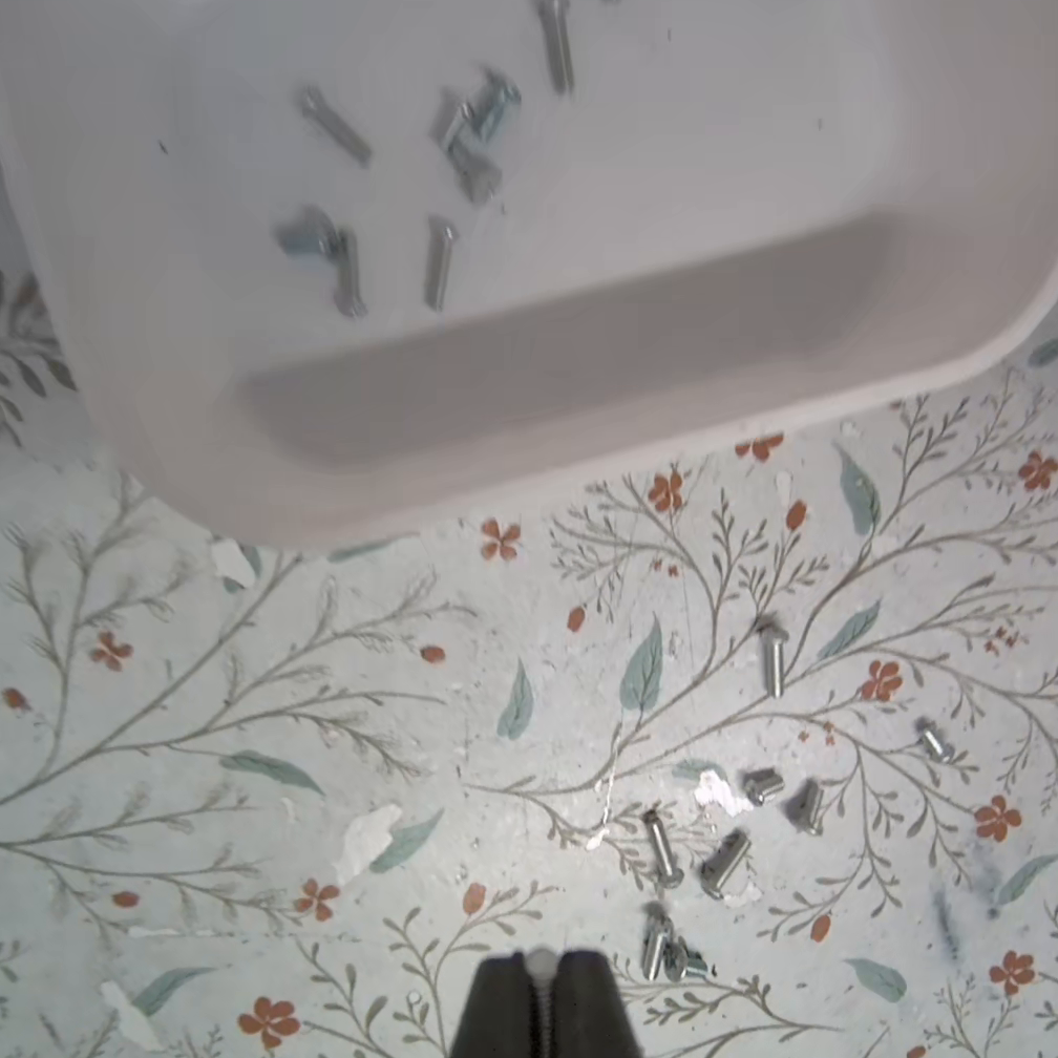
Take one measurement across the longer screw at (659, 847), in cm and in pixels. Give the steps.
Actual size ≈ 2.9 cm
Endpoints: (647, 810), (673, 887)
Size in pixels = √((673 - 647)² + (887 - 810)²) = 81 px
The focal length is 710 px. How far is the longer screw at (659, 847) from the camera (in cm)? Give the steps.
Depth = focal length × actual size / size in pixels = 710 × 2.9 / 81 = 25.4 cm
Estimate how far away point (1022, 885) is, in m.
0.267
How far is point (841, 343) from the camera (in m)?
0.225
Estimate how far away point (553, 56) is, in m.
0.204
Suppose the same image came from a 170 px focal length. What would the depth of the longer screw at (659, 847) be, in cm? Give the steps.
Depth = focal length × actual size / size in pixels = 170 × 2.9 / 81 = 6.1 cm
